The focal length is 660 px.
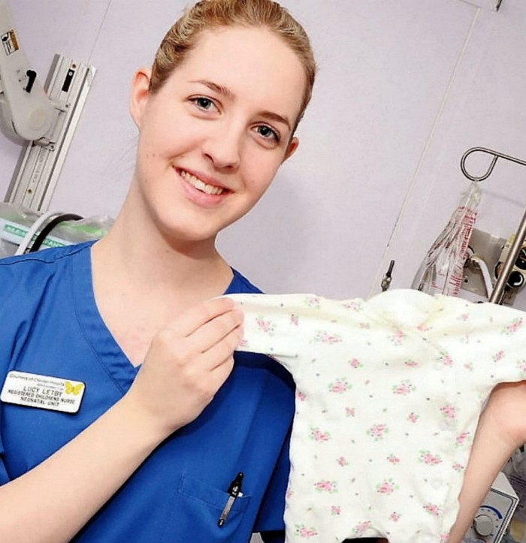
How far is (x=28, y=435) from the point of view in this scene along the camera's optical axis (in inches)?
33.6

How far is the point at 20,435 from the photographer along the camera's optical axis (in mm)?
855

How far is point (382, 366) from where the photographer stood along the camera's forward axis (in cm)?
97

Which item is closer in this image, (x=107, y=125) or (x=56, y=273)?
(x=56, y=273)

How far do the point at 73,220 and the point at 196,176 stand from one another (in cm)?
74

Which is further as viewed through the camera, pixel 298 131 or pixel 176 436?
pixel 298 131

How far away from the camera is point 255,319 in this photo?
95 cm

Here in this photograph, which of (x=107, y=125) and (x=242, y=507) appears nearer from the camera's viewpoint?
(x=242, y=507)

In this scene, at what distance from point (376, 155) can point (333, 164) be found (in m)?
0.12

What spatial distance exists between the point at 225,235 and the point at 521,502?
1.05 metres

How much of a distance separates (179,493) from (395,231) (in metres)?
1.11

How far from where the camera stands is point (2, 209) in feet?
5.10

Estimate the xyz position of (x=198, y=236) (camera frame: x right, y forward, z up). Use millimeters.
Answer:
(-90, 918, 49)

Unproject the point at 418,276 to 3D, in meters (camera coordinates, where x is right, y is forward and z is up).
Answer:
(0.39, 1.68, -0.01)

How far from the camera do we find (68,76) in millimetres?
1738

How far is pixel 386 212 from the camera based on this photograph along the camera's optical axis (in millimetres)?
1793

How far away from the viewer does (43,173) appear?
5.81ft

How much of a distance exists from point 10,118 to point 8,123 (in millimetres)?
55

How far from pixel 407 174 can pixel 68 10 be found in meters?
0.99

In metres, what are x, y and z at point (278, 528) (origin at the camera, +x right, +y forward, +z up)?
(0.02, 1.02, -0.40)

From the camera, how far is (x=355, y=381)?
0.98 meters
